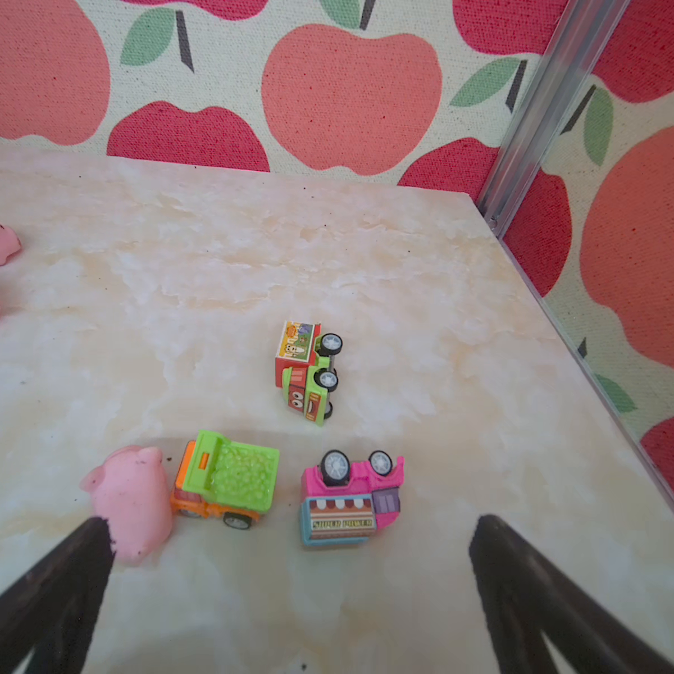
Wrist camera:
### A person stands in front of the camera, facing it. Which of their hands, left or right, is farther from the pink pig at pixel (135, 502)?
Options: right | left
left

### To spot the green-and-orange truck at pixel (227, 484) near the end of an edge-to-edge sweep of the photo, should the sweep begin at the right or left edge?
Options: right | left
right

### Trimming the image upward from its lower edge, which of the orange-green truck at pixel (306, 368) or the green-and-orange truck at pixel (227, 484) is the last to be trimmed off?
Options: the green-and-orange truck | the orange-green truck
the orange-green truck

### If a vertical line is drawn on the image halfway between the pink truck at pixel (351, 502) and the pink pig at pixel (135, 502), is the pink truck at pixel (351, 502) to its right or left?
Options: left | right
right

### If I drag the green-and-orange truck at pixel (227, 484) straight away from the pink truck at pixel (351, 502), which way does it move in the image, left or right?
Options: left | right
left

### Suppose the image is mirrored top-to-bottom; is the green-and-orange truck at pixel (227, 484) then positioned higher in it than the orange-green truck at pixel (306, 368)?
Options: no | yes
yes

